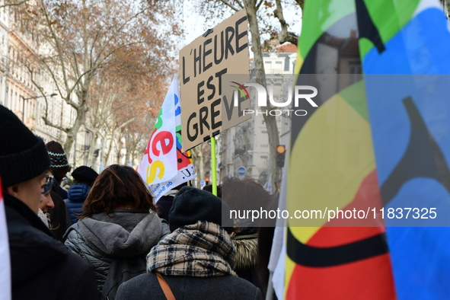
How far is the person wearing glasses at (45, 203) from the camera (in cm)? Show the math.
Edge pixels: (50, 172), (44, 223)
Real size ≈ 22.5 cm
Size in pixels = sqrt((50 - 44)^2 + (223 - 172)^2) = 51 px
Focal length ≈ 560 px
Distance = focal length * real size / size in pixels = 560 * 22.5 / 51 = 247.1 cm
